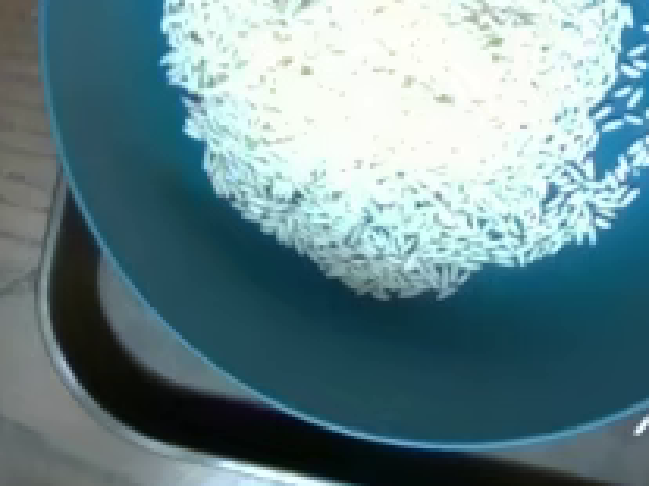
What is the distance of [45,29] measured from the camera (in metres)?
0.235

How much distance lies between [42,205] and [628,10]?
17.2 centimetres

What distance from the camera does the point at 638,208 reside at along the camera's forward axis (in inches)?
11.35

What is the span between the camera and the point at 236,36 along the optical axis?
27.3 centimetres

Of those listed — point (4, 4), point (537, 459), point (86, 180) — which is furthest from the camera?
point (537, 459)

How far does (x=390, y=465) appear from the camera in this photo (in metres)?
0.313

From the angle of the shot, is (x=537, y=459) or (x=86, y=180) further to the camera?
(x=537, y=459)

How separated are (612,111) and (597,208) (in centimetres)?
2.8

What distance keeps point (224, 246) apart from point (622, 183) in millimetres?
114

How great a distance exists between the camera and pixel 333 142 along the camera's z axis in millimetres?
282

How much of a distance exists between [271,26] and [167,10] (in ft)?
0.091

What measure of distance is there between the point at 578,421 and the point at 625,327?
0.103 feet

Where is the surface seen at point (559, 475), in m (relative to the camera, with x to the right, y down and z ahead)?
(0.073, 0.071, 0.315)

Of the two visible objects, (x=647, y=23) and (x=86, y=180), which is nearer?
(x=86, y=180)

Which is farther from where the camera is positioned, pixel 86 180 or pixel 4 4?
pixel 4 4

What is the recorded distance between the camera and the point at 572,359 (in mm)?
276

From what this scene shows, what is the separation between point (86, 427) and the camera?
30.7 cm

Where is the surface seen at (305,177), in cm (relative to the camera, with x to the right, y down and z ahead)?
(-0.5, -1.9, 28.5)

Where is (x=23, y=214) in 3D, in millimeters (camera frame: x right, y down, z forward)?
(-84, -8, 290)

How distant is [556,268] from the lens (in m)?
0.293

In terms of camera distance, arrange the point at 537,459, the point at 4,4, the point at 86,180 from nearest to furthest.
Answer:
the point at 86,180
the point at 4,4
the point at 537,459

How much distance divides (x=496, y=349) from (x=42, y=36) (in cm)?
14.6

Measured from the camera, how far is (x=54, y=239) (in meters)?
0.288
